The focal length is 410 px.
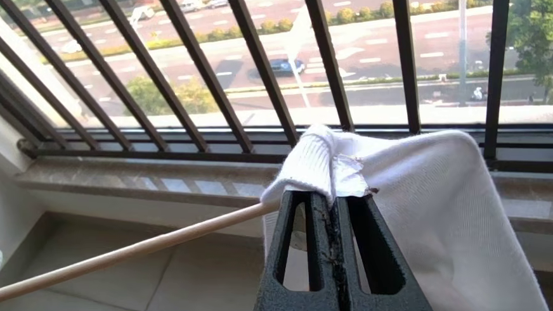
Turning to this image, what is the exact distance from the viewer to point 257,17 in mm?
751

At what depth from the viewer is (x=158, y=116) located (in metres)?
1.04

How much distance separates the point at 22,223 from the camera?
1.37 meters

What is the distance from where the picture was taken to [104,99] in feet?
3.45

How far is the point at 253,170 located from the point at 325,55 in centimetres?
33.3

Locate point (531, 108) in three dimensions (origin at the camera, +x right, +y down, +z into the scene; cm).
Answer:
(43.9, -8.1, 69.3)

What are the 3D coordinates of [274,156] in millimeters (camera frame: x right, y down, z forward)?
(-4, 4, 891)

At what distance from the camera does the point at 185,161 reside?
104.5 cm

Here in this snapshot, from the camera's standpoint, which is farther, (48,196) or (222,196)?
(48,196)

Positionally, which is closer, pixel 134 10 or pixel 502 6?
pixel 502 6

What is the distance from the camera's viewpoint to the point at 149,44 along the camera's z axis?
0.88m

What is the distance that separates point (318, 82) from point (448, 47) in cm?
24.8

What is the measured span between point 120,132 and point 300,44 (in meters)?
0.56

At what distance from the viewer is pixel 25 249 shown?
1.37m

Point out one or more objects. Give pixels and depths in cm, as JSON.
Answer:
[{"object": "multi-lane road", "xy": [367, 47], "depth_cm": 72.7}]

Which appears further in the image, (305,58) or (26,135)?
(26,135)

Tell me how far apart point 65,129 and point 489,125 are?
1080 millimetres

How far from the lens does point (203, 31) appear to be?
31.94 inches
